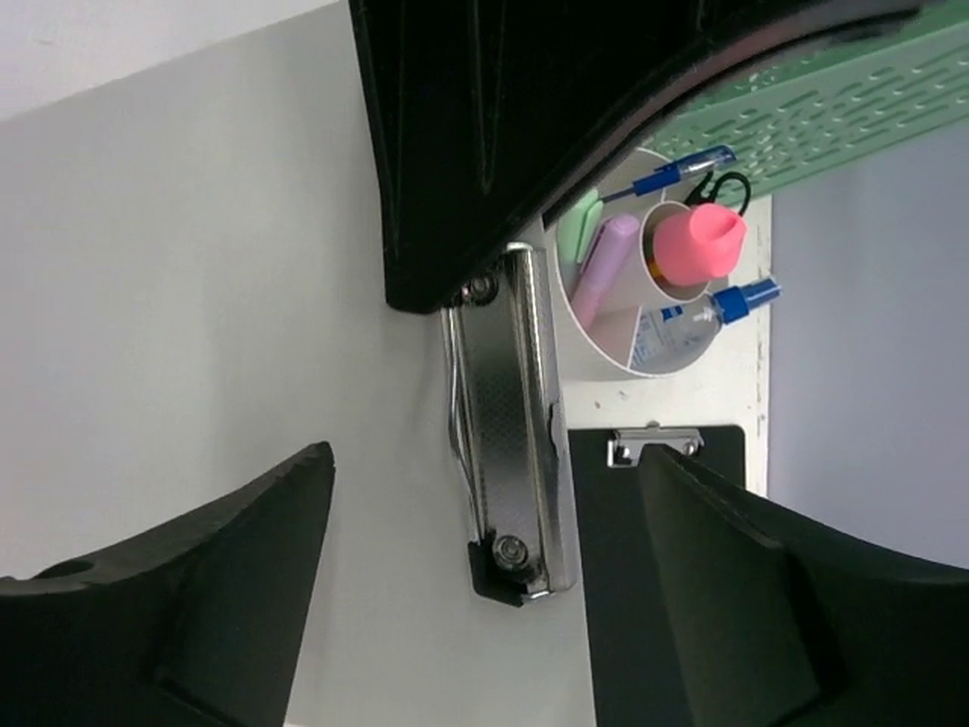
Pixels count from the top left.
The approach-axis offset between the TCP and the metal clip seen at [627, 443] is 188 mm.
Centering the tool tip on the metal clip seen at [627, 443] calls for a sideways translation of 111 mm right.
